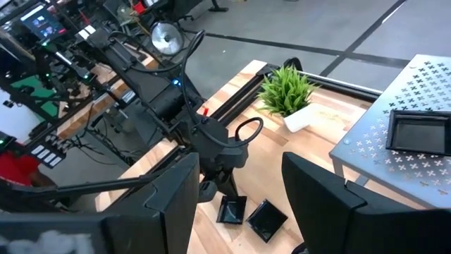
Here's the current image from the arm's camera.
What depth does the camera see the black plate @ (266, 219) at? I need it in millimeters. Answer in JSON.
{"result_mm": 454}
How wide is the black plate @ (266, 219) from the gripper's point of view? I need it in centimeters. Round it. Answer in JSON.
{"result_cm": 6}
